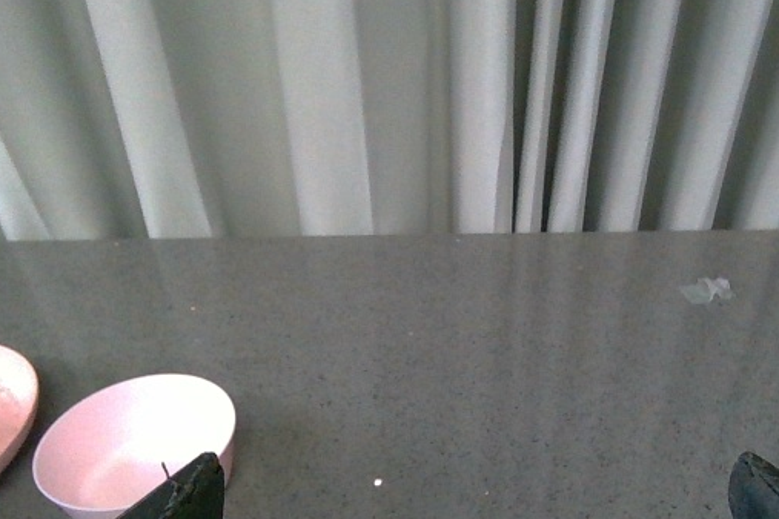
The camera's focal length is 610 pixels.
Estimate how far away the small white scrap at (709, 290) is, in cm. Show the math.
Actual size ≈ 5.3 cm
Edges: (681, 290), (732, 290)
Apparent size = 732 − 681 = 51 px
Distance from the camera = focal length × actual size / apparent size = 610 × 5.3 / 51 = 63.4 cm
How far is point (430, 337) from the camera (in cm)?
55.7
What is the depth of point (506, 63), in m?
0.60
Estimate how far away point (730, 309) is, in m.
0.60
